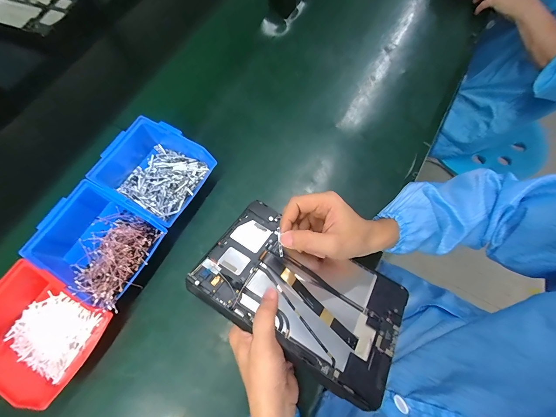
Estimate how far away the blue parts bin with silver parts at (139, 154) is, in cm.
42.6
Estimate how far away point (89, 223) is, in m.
0.356
